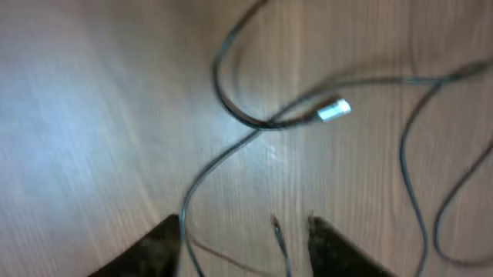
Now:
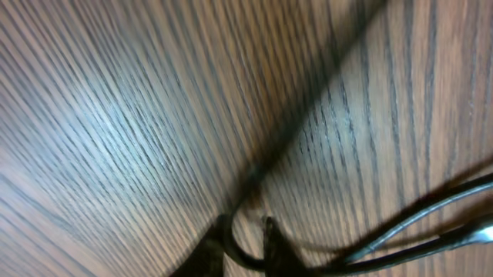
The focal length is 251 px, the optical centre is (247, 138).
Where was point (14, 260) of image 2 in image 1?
[86, 105]
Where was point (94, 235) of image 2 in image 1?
[139, 97]
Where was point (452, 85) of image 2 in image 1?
[303, 57]
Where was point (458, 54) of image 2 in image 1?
[305, 46]
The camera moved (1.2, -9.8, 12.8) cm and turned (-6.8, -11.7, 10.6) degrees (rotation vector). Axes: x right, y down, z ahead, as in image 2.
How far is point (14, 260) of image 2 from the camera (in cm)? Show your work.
In image 1: (86, 105)
Lens distortion: small
Without the rotation = (86, 105) rotated by (6.8, 11.7, -10.6) degrees = (143, 103)
Parallax in y = 103 - 260 = -157 px
Pixels from centre = 103 - 138 = -35 px
Depth = (focal length * move down - pixels from centre * move ahead) / parallax = (251 * (-9.8) - (-35) * 12.8) / (-157) = (-2459.8 - (-448)) / (-157) = -2011.8 / (-157) = 12.8 cm
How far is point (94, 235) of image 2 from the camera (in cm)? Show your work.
In image 1: (139, 97)
Lens distortion: small
Without the rotation = (139, 97) rotated by (6.8, 11.7, -10.6) degrees = (186, 85)
Parallax in y = 85 - 235 = -150 px
Pixels from centre = 85 - 138 = -53 px
Depth = (focal length * move down - pixels from centre * move ahead) / parallax = (251 * (-9.8) - (-53) * 12.8) / (-150) = (-2459.8 - (-678.4)) / (-150) = -1781.4 / (-150) = 11.9 cm
